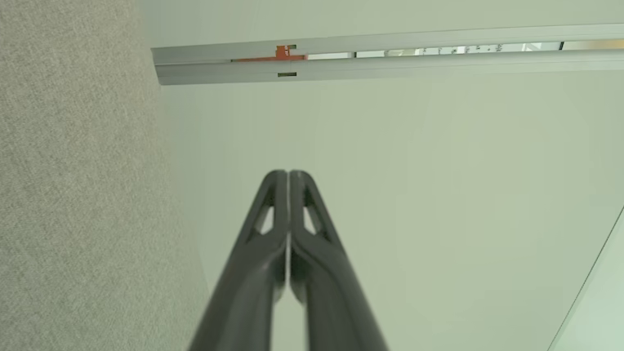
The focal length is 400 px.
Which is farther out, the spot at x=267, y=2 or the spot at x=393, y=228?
The spot at x=393, y=228.
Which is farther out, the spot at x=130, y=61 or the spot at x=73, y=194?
The spot at x=130, y=61.
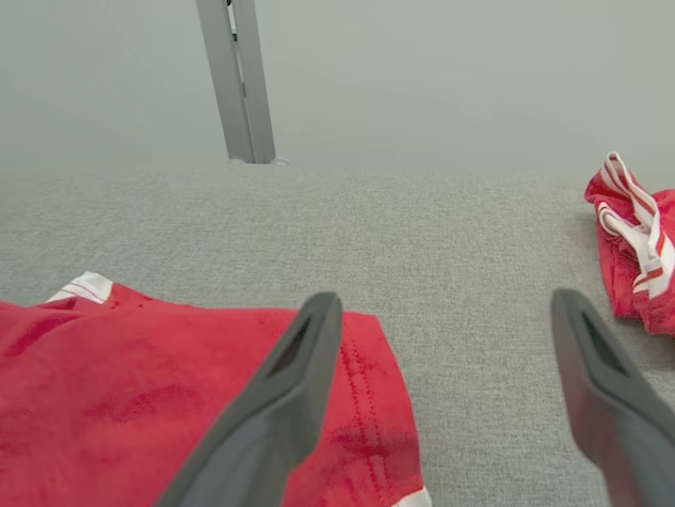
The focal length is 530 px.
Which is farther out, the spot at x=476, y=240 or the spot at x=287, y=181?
The spot at x=287, y=181.
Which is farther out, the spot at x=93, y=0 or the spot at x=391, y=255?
The spot at x=93, y=0.
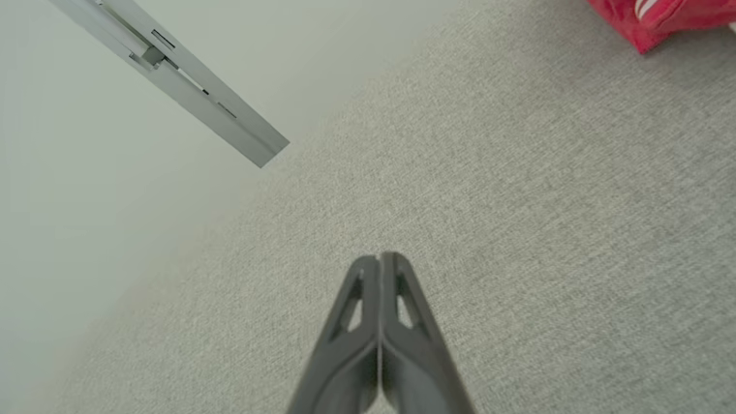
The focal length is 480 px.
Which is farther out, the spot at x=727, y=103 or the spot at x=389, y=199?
The spot at x=389, y=199.
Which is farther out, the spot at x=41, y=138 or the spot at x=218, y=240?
The spot at x=41, y=138.
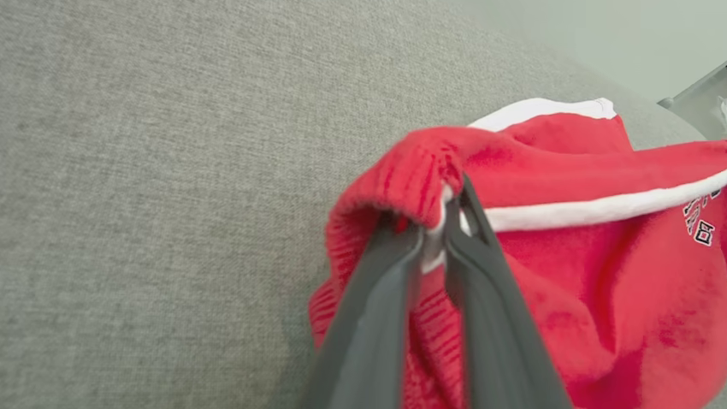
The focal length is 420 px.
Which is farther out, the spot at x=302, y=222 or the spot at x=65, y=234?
The spot at x=302, y=222.
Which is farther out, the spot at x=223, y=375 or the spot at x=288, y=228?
The spot at x=288, y=228.
